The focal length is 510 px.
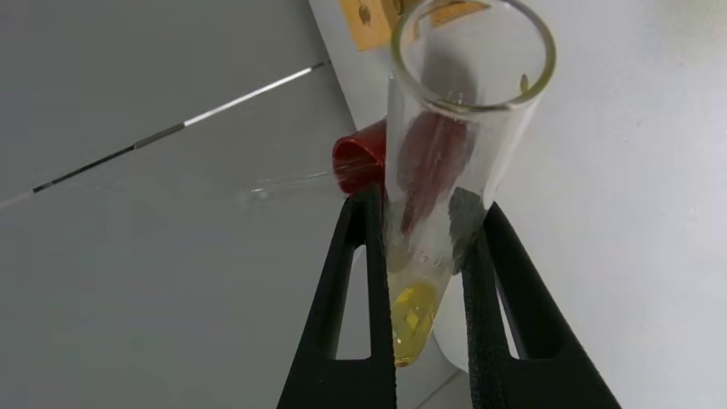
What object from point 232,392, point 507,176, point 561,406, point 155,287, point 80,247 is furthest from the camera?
point 232,392

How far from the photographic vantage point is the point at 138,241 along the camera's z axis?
437 mm

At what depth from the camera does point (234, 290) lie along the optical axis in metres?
0.485

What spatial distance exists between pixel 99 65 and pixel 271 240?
20.8 cm

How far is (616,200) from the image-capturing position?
0.315m

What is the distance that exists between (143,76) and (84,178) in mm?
95

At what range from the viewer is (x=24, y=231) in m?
0.394

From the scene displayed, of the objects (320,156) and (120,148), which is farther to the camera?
(320,156)

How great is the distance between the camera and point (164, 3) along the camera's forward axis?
425 millimetres

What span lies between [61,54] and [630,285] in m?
0.446

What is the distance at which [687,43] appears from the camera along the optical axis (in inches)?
9.50

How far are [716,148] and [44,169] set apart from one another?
1.469 ft

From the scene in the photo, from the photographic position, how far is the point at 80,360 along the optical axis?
42.2 cm

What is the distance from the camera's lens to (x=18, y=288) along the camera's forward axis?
0.396 metres

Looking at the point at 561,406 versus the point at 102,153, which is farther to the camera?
the point at 102,153

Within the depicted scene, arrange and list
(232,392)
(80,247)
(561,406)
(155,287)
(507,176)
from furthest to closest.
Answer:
(232,392) > (155,287) > (80,247) > (507,176) > (561,406)

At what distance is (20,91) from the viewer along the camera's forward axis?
0.383 metres

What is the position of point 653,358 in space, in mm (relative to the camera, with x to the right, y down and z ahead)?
(208, 111, 353)

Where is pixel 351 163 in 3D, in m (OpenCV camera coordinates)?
(-0.009, -0.031, 0.396)

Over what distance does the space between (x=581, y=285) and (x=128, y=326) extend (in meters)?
0.374

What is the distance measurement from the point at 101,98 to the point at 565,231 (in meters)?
0.371

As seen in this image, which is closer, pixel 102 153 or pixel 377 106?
pixel 102 153

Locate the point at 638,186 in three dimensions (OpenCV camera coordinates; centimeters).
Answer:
(16.5, -1.1, 29.8)
